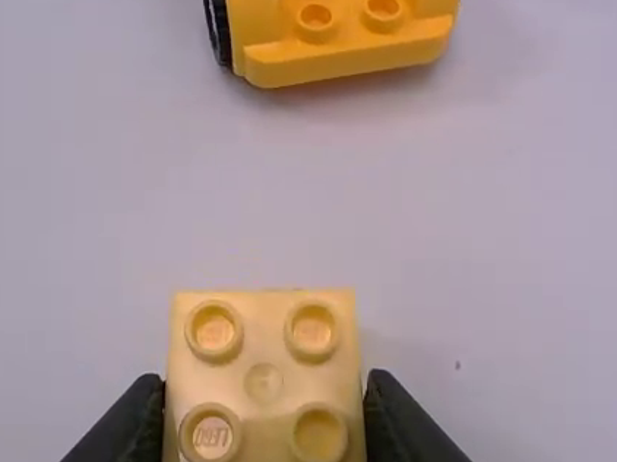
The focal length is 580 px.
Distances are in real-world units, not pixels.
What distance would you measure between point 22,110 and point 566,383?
139mm

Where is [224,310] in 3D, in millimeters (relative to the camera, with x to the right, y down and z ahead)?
(-14, 13, 96)

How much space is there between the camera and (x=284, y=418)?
0.297 ft

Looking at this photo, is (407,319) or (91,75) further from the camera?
(91,75)

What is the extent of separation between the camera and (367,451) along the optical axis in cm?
9.2

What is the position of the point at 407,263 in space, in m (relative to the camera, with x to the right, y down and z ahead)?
(0.021, 0.007, 0.129)

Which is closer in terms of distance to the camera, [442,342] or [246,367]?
[246,367]

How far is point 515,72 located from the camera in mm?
154

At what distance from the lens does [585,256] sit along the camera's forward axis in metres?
0.133

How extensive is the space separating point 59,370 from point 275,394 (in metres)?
0.050

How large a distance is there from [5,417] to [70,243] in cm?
3.8

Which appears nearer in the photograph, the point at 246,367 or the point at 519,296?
the point at 246,367

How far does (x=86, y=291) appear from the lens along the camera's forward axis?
120mm

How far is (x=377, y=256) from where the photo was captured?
12.9 cm

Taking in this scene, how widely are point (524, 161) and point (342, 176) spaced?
1.75 inches

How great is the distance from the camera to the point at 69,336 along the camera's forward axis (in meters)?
0.116

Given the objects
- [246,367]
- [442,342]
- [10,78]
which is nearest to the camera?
[246,367]

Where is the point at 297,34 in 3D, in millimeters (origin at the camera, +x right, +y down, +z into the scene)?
(-3, -44, 127)

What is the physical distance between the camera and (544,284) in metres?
0.129

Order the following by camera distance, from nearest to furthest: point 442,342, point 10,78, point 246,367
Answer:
1. point 246,367
2. point 442,342
3. point 10,78

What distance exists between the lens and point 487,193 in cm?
13.8

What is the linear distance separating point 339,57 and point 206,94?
37 mm
